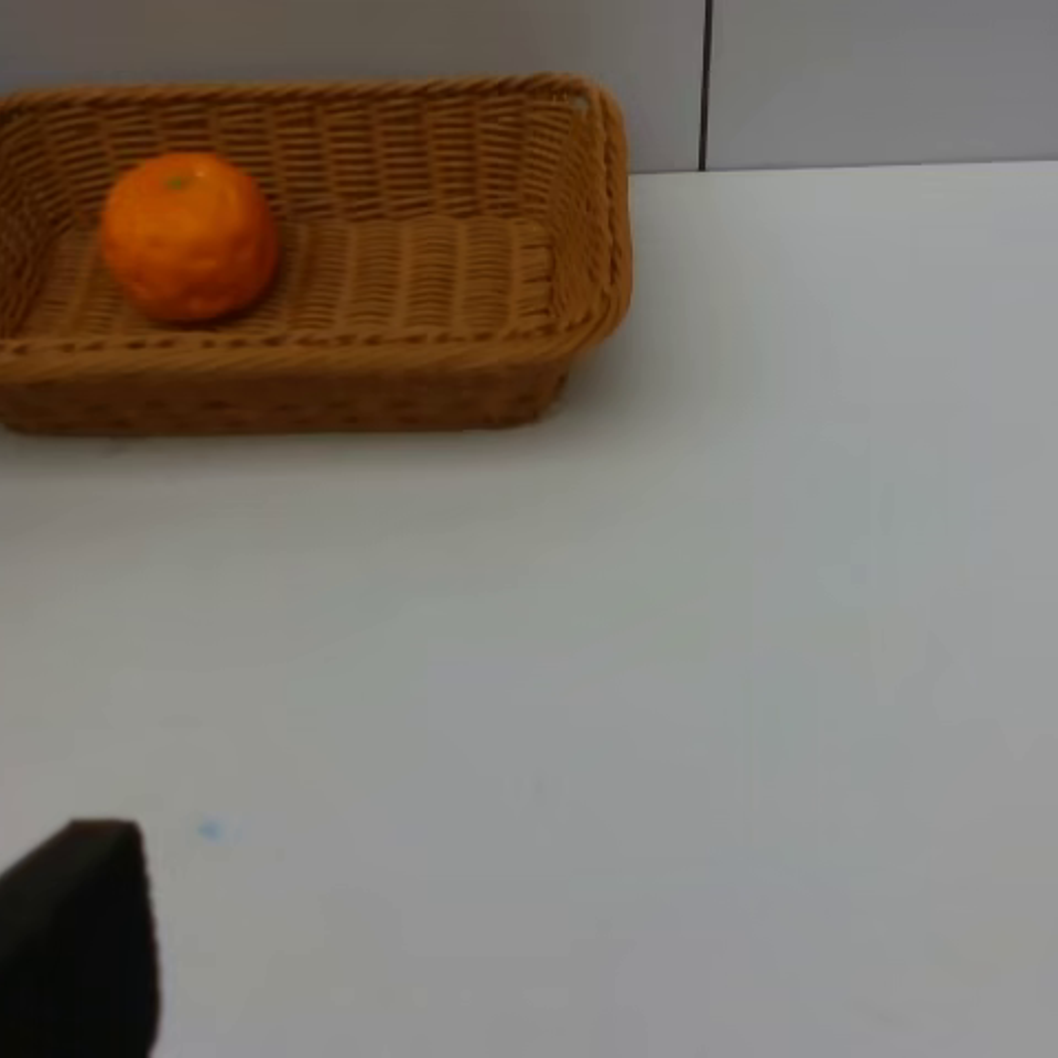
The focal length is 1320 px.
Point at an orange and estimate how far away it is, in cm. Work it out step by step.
Pixel: (190, 232)
Edge pixels: (98, 239), (278, 239)
Size in pixels = 278 − 98 = 180 px
Real size ≈ 7.5 cm
Distance = focal length × real size ÷ size in pixels = 1320 × 7.5 ÷ 180 = 55.0 cm
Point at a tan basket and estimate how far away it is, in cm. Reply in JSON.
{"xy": [523, 384], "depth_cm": 51.6}
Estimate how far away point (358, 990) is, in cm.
39.2
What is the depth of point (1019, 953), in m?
0.392
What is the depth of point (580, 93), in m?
0.592
